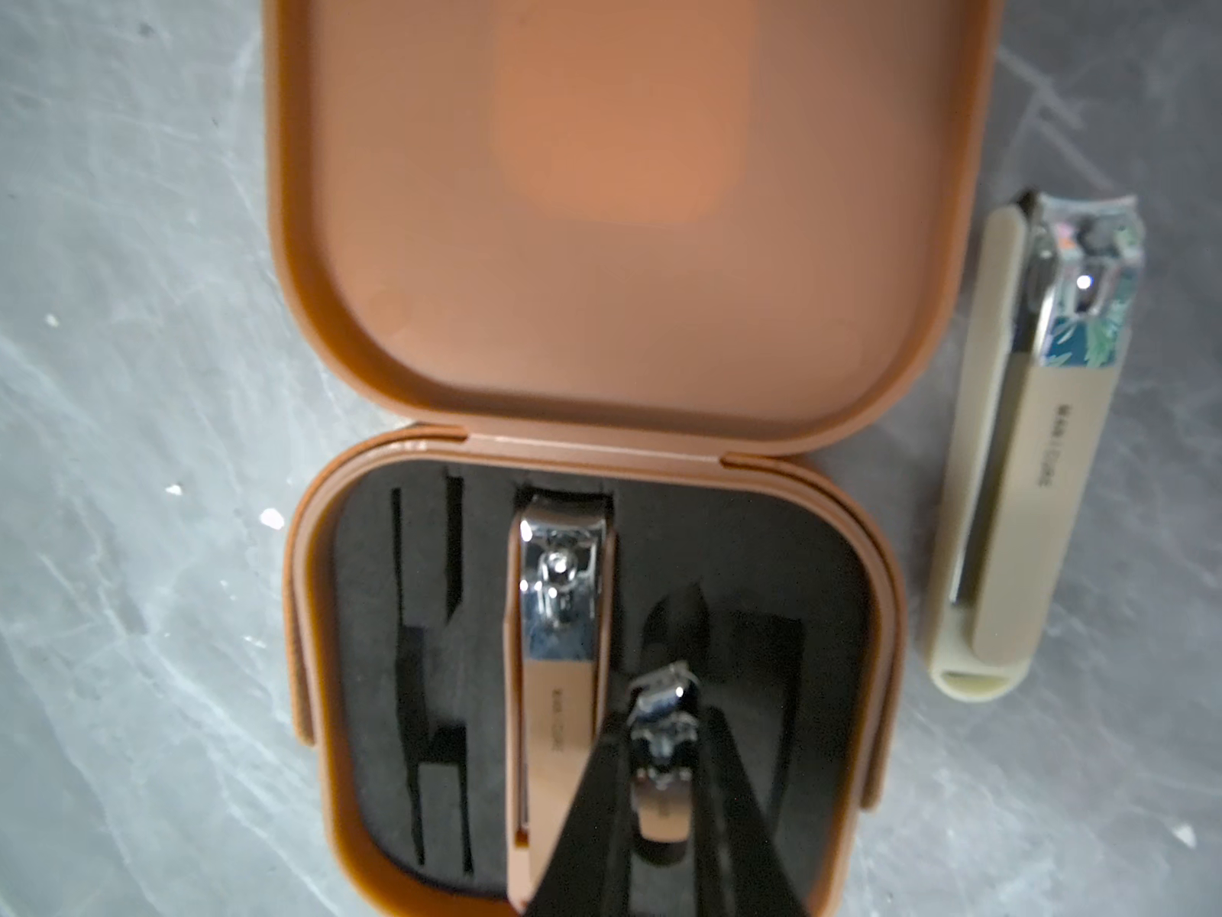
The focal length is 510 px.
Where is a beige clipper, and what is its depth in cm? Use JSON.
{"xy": [1034, 445], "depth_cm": 8.6}
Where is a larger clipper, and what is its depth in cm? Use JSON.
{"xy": [562, 636], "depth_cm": 9.1}
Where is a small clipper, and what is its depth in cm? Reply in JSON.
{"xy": [662, 761], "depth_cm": 8.8}
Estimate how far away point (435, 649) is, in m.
0.099
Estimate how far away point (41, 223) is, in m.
0.098
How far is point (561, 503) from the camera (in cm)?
9.1
